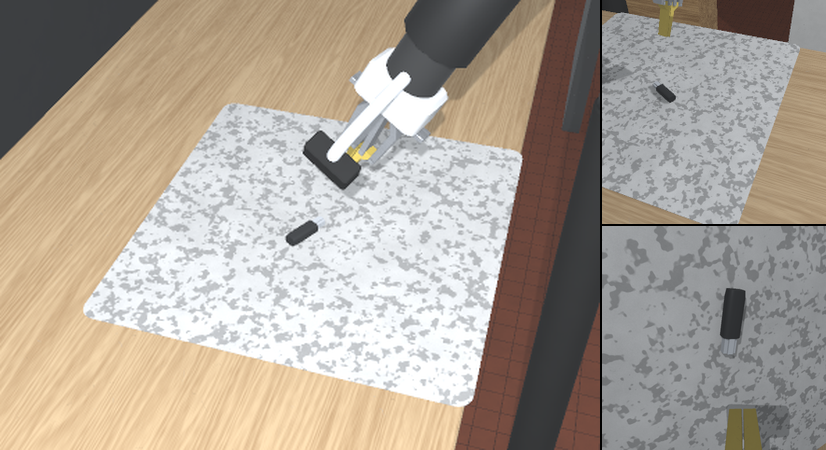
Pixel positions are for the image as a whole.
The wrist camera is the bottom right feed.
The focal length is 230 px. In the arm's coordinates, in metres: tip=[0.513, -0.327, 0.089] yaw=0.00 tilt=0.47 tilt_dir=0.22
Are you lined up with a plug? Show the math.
Plug: pixel (731, 319)
Going straight down, the gripper lands at: (689, 346)
Gap right in the picture: about 0.034 m
Gap up in the picture: about 0.023 m
Picture right, in the arm's axes = (cos(yaw), sin(yaw)) = (cos(0.00), sin(0.00)) = (1.000, 0.000)
Picture up, in the arm's axes = (-sin(yaw), cos(yaw)) = (0.000, 1.000)
Move = gap right * picture right + gap up * picture up = 0.034 * (1.000, 0.000) + 0.023 * (0.000, 1.000) = (0.034, 0.023) m
Goal = tip + move = (0.513, -0.327) + (0.034, 0.023) = (0.547, -0.304) m
Distance to move = sqrt(0.034^2 + 0.023^2) = 0.041 m
Lined up (within 0.02 m)? 0.041 >= 0.02, so no
